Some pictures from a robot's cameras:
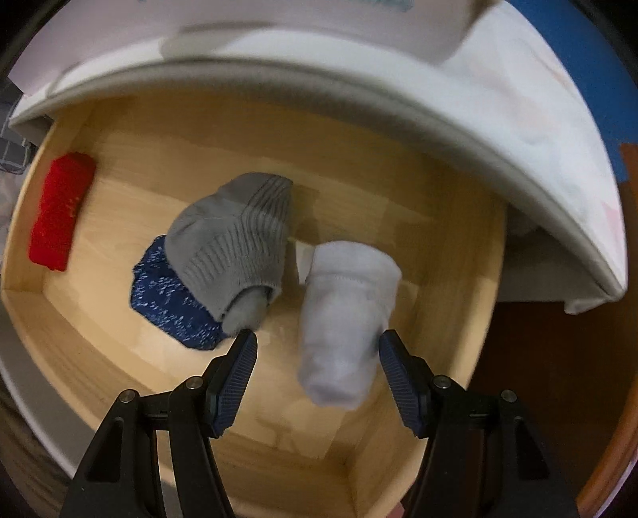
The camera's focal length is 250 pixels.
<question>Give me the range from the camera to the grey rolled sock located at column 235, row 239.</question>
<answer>Approx. 11.8 cm</answer>
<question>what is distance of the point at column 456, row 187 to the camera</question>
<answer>Approx. 16.0 cm</answer>
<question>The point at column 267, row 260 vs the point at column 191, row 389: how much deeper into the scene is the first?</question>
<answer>Approx. 5.5 cm</answer>
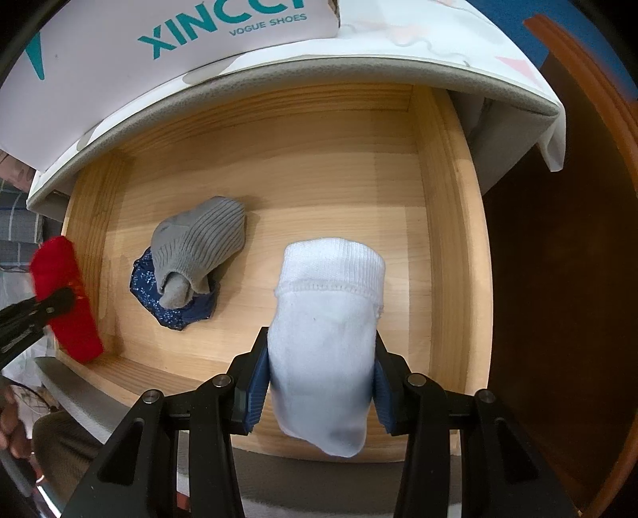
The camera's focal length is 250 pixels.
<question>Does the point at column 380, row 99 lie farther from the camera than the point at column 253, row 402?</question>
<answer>Yes</answer>
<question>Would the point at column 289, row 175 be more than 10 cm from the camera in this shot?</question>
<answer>Yes</answer>
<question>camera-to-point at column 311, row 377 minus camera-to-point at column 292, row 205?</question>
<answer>Approx. -11.9 cm</answer>
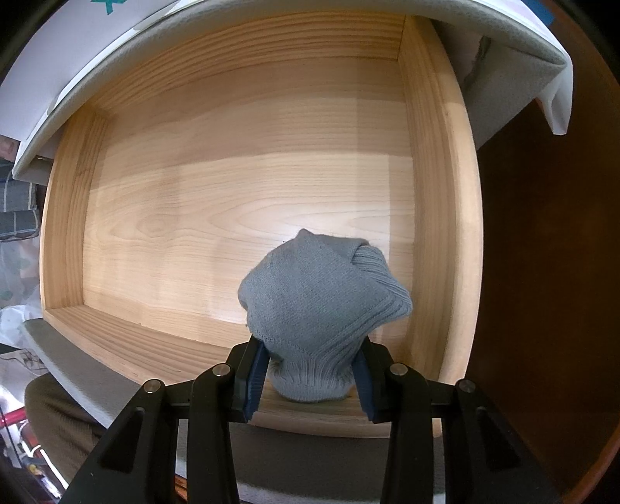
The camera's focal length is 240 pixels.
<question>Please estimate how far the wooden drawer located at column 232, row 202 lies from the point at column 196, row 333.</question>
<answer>Approx. 12.3 cm</answer>
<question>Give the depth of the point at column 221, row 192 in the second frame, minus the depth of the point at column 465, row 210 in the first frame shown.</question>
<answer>8.2 cm</answer>
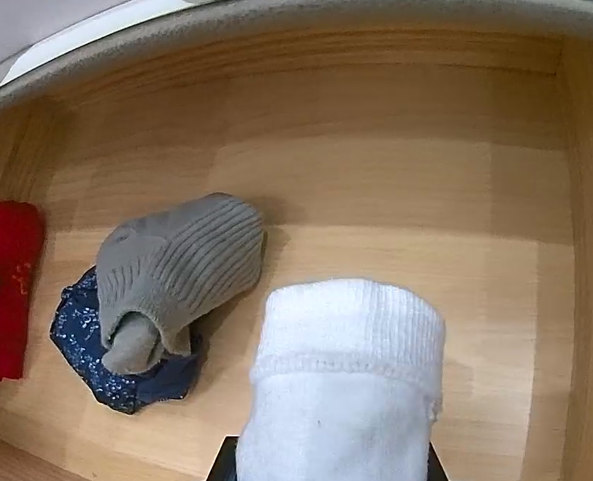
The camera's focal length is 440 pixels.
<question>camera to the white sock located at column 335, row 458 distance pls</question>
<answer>Approx. 8.2 cm</answer>
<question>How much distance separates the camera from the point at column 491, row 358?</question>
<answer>Approx. 18.1 cm</answer>
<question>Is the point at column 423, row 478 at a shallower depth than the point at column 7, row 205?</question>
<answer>Yes</answer>
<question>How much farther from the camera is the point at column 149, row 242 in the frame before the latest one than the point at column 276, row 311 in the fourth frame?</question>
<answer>9.0 cm</answer>
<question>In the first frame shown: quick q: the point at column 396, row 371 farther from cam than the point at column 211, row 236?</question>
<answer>No</answer>
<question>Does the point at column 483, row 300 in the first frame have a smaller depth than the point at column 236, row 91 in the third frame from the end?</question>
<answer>No</answer>
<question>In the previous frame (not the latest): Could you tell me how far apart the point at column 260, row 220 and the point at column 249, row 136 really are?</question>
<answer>Approx. 7.6 cm</answer>
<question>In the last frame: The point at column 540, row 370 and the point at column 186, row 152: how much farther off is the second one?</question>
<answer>Approx. 10.2 cm</answer>
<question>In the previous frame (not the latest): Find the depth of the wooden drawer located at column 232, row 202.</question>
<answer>Approx. 18.3 cm</answer>
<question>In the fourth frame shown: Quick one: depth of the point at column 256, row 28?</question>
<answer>Approx. 11.1 cm</answer>
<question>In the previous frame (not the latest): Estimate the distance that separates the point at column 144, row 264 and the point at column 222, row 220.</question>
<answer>Approx. 10.4 cm</answer>
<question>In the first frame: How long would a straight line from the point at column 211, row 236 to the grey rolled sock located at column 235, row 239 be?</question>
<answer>Approx. 1.4 cm</answer>
